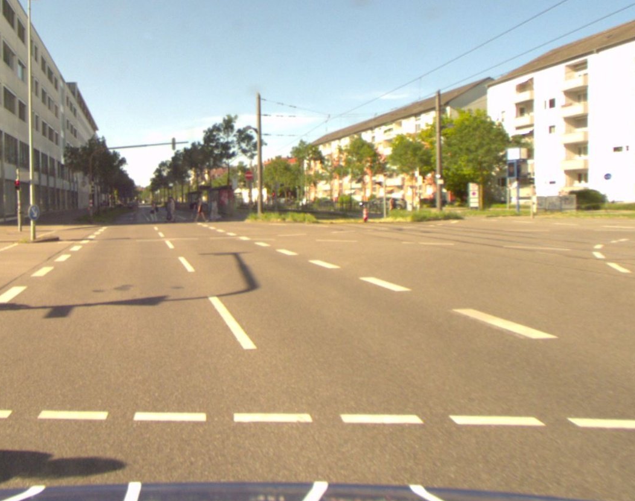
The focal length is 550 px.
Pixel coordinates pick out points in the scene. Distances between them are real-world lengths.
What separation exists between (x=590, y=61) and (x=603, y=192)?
1337 centimetres

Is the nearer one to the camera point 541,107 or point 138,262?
point 138,262

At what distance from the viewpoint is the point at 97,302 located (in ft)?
27.3

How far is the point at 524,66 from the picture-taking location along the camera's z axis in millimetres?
75094

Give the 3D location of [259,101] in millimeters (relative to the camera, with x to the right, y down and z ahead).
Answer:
(-3942, -9596, 35715)

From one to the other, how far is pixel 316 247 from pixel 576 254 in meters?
6.46

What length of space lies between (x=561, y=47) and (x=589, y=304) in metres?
71.4

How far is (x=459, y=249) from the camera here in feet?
59.4

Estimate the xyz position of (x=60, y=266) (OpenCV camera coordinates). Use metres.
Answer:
(-6.31, 0.48, 12.53)

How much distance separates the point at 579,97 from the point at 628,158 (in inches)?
376

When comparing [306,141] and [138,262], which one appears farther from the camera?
[306,141]

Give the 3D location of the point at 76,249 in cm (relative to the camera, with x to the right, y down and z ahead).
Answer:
(-795, 6, 1694)

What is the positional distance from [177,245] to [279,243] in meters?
3.56

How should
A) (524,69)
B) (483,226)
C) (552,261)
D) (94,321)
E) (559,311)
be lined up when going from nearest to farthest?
(94,321)
(559,311)
(552,261)
(483,226)
(524,69)

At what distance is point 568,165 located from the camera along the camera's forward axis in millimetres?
64850

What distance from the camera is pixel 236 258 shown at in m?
15.0

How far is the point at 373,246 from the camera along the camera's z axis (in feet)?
62.5

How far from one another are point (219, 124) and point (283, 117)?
1506 cm

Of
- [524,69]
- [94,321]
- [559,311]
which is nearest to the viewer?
[94,321]

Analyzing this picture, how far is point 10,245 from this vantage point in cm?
1817

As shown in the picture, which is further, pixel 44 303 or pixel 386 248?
pixel 386 248

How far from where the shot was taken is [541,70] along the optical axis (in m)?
68.2

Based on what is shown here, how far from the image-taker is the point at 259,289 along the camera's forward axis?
10.1m
